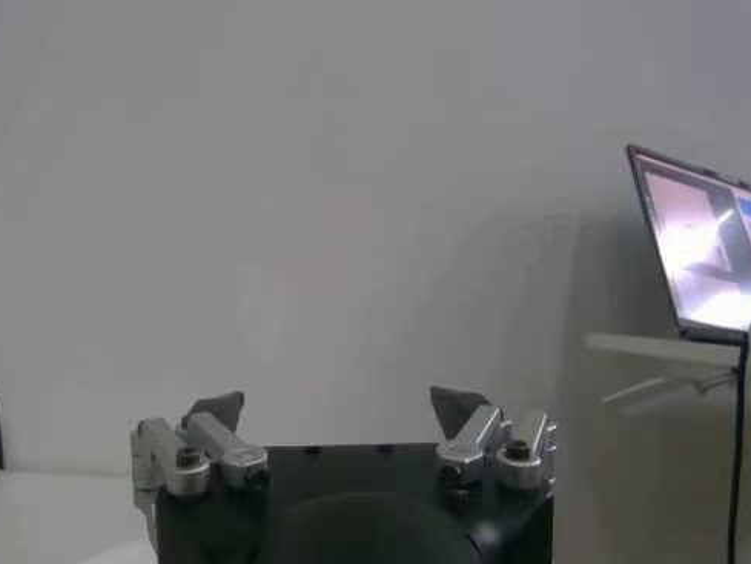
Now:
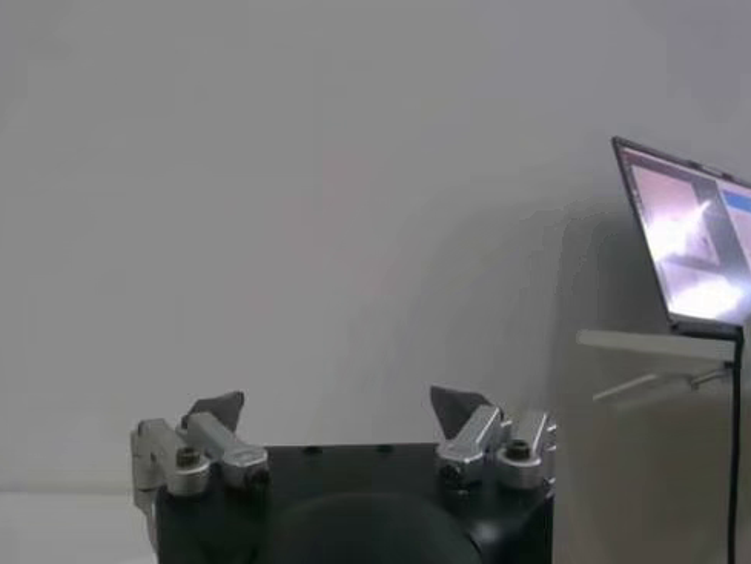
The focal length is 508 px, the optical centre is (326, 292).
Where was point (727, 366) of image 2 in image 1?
[733, 371]
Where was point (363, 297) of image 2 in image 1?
[377, 295]
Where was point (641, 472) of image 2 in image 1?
[648, 476]
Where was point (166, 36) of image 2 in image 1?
[194, 40]
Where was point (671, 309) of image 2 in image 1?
[681, 315]
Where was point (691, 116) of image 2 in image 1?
[709, 123]
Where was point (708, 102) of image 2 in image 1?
[727, 110]
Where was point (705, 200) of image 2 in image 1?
[720, 208]
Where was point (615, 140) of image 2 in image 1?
[629, 148]
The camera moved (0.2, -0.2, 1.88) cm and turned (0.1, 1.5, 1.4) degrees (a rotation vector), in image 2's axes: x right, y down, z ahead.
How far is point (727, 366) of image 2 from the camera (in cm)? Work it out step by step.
Same point in image 1: (733, 371)
Lens distortion: small
Without the rotation = (733, 371) rotated by (-0.1, -1.5, -1.4) degrees = (713, 361)
Shift in x = 713 − 727 = -14 px
Pixels from centre = 713 − 326 = 387 px
Depth = (focal length × move right − pixels from centre × move ahead) ÷ shift = (508 × 0.2 − 387 × 1.88) ÷ (-14) = (101.6 − 727.56) ÷ (-14) = -625.96 ÷ (-14) = 44.7 cm
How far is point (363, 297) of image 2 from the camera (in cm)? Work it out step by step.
Same point in image 1: (377, 295)
Lens distortion: small
Without the rotation = (377, 295) rotated by (-0.1, -1.5, -1.4) degrees = (364, 295)
Shift in y = 295 − 297 = -2 px, too small to triangulate
Depth ≈ 57.8 cm
